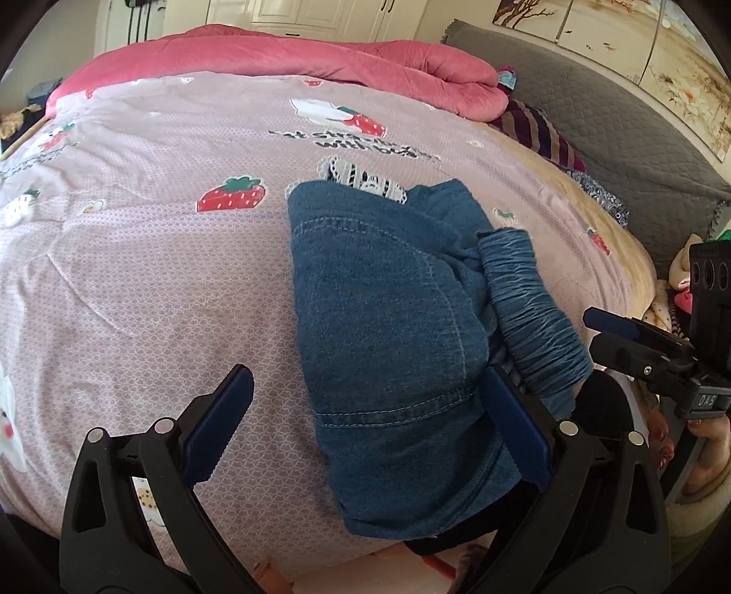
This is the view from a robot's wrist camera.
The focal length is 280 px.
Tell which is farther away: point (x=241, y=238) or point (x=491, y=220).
Point (x=491, y=220).
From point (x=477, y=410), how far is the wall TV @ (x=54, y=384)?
No wall TV in this image.
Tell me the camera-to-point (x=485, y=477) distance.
91 millimeters.
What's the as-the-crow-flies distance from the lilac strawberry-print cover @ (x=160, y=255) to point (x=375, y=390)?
164 millimeters.
